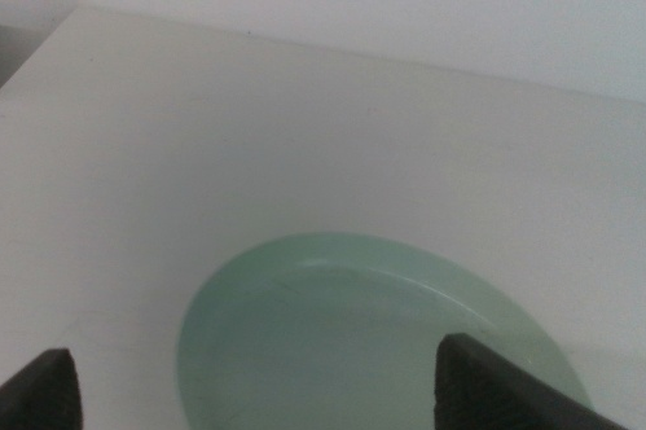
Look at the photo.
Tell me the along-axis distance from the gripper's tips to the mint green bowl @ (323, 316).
~0.163m

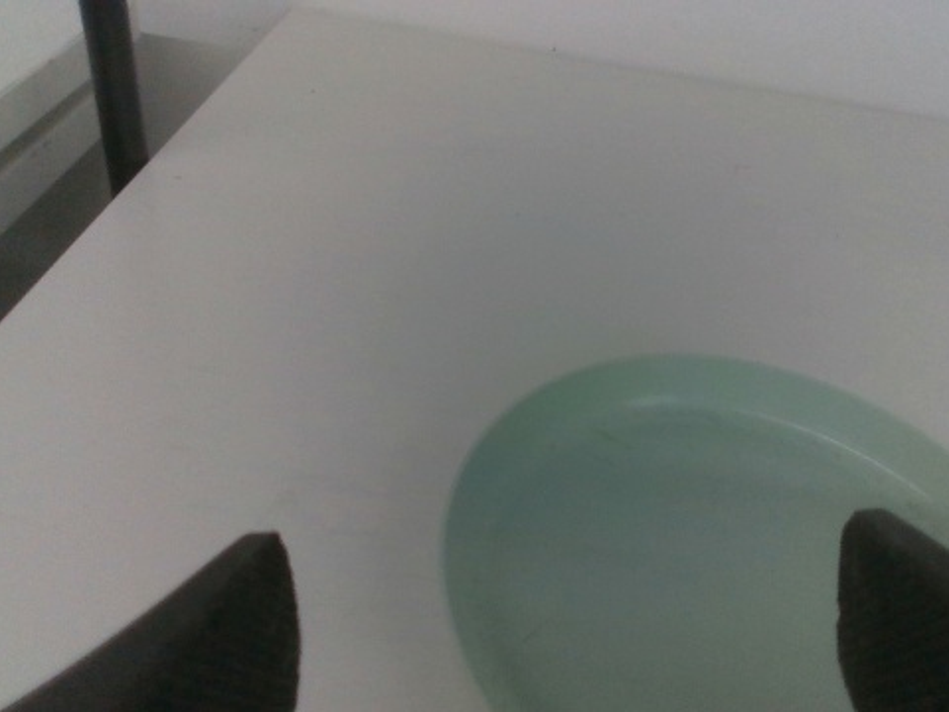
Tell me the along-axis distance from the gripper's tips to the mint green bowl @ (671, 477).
~0.166m

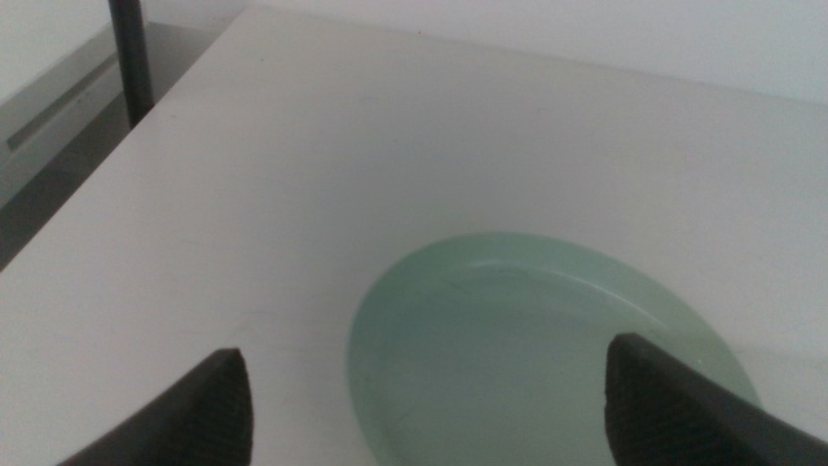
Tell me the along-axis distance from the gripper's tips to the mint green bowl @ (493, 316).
~0.163m

